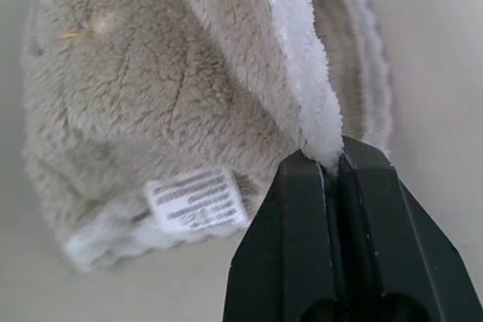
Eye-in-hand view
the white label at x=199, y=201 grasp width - 1 inch
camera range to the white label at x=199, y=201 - 5 inches
